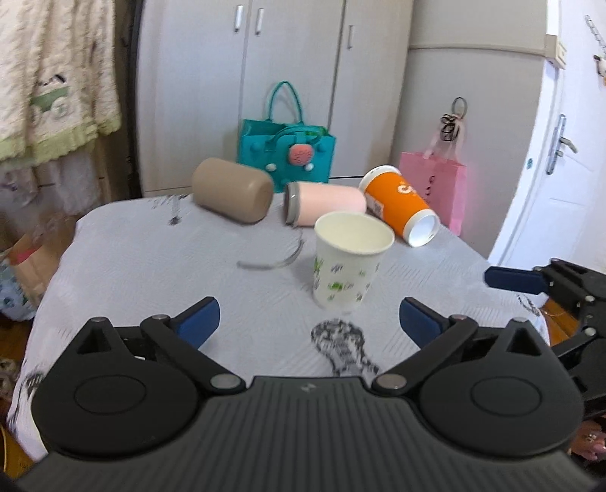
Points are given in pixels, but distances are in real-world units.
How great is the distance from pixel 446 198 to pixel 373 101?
51.4 cm

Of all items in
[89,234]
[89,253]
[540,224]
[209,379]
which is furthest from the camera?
[540,224]

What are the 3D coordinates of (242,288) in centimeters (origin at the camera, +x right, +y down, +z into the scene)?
(-6.5, 5.5, 27.6)

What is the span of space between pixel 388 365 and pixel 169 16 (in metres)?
1.008

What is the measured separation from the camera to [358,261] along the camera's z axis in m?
0.227

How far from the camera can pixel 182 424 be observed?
0.141 ft

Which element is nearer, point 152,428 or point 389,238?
point 152,428

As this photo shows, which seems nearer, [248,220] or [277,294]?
[277,294]

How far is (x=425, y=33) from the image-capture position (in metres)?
0.906

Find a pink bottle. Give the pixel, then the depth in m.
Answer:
(325, 202), 0.383 m

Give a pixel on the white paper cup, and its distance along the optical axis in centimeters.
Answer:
[350, 260], 22.7 centimeters

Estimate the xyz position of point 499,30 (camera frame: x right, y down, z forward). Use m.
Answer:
(0.642, -0.676, 0.581)

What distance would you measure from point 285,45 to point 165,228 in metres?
0.797

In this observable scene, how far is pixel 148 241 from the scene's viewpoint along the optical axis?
319 mm

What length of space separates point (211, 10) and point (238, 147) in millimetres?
488

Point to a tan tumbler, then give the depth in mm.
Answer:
(233, 189), 361 mm

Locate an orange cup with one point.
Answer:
(399, 206)

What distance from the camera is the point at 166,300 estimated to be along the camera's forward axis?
24.3 cm

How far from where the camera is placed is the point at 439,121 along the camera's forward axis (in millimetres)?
960

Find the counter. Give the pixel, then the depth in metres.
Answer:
(151, 257), 0.292 metres

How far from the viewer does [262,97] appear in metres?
0.882

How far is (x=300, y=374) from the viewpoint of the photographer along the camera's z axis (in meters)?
0.199
